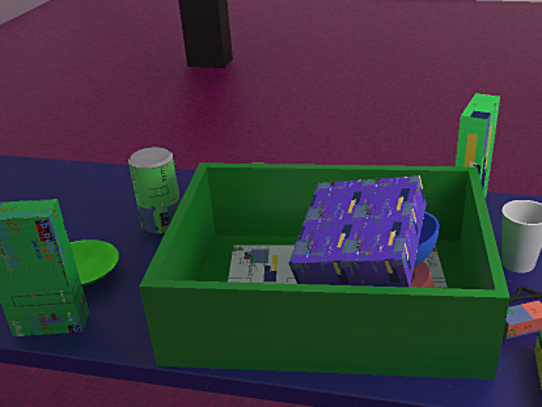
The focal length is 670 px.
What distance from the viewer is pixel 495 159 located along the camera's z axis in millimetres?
2742

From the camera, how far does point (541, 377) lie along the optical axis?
72.6 cm

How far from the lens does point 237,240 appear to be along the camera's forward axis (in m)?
1.026

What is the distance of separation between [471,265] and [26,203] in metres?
0.560

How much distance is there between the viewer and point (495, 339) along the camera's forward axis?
71.1 centimetres

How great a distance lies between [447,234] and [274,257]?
262 mm

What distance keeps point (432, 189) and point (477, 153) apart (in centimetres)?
9.4

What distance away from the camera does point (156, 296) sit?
2.443ft

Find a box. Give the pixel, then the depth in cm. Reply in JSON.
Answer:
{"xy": [360, 233], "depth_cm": 75.8}

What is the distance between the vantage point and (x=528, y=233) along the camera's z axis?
2.858 ft

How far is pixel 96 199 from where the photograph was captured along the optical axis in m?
1.169

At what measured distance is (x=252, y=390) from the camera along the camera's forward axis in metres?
0.774

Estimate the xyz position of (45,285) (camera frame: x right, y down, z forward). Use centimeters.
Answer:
(-27.5, 10.1, 82.6)

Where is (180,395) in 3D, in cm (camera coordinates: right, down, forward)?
(-23.5, 49.6, 170.2)

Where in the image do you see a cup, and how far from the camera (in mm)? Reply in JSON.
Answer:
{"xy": [521, 236], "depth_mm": 877}
